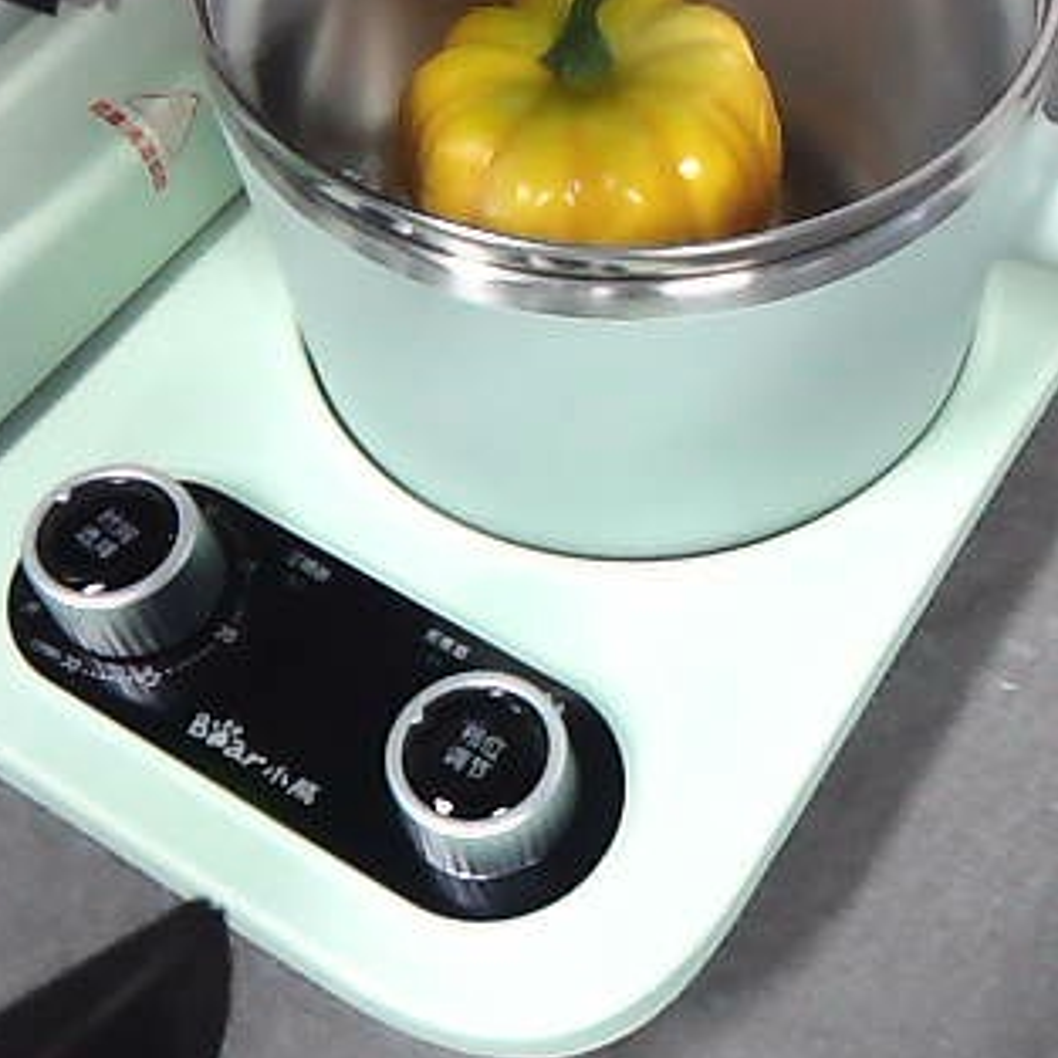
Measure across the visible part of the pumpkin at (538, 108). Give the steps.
Physical size ~ 7.7 cm
Edges: (407, 108), (775, 108)
Size in pixels = 775 - 407 = 368 px
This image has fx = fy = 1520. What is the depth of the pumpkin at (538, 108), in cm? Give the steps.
Depth = focal length * physical size / size in pixels = 1520 * 7.7 / 368 = 31.8 cm
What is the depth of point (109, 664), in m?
0.299
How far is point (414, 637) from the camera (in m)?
0.305
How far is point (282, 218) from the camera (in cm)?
26.2
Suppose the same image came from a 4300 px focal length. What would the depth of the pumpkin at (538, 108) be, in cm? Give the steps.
Depth = focal length * physical size / size in pixels = 4300 * 7.7 / 368 = 90.0 cm
